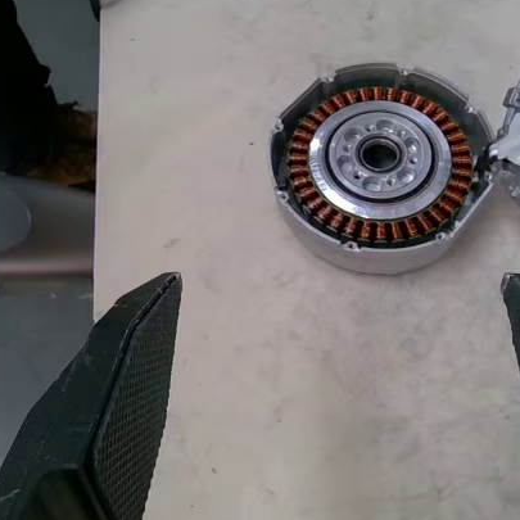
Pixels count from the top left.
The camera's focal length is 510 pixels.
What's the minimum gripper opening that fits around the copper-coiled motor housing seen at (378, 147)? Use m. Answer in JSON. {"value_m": 0.08}
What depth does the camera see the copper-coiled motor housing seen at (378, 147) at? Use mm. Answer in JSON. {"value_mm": 214}
